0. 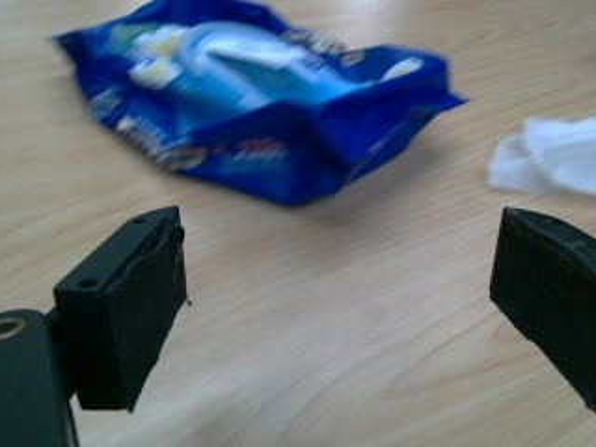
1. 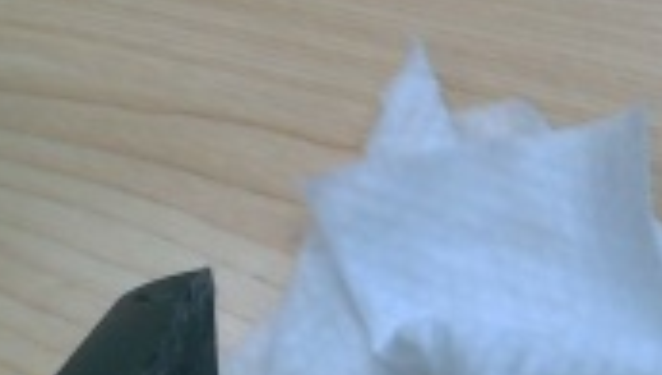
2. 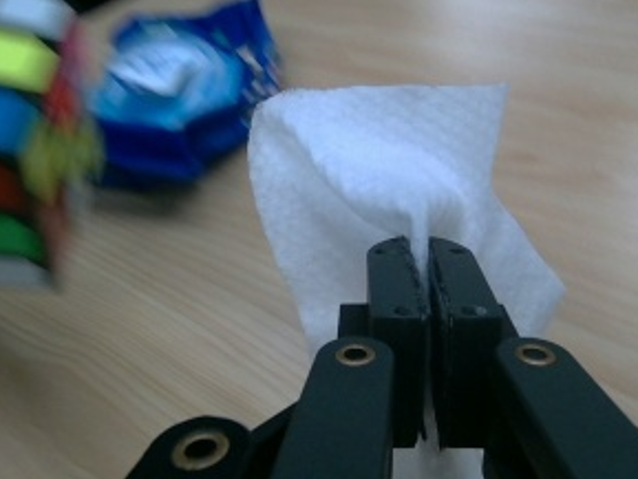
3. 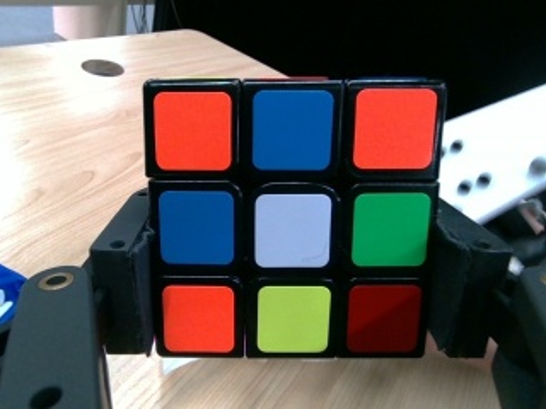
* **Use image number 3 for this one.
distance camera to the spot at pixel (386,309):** 84 millimetres.
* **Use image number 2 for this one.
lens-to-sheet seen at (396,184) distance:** 118 millimetres.
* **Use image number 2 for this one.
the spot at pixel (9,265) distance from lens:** 135 millimetres.
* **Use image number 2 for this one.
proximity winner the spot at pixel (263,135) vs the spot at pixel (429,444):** The spot at pixel (429,444).
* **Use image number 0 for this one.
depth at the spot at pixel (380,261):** 175 millimetres.
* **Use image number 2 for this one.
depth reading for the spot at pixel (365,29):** 391 millimetres.
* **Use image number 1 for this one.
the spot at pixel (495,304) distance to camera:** 136 millimetres.
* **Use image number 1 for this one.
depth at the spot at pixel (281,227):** 159 millimetres.
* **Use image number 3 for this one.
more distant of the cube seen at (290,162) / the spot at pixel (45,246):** The spot at pixel (45,246).
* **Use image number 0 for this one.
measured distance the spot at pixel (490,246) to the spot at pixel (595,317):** 121 millimetres.
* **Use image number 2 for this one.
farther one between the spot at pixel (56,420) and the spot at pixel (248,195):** The spot at pixel (248,195).
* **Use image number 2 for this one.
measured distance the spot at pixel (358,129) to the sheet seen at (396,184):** 28 millimetres.
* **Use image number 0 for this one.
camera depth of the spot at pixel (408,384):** 140 millimetres.
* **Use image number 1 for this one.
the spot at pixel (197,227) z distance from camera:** 163 millimetres.
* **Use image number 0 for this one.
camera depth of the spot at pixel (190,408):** 129 millimetres.
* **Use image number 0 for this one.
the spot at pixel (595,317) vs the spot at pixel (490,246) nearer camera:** The spot at pixel (595,317).
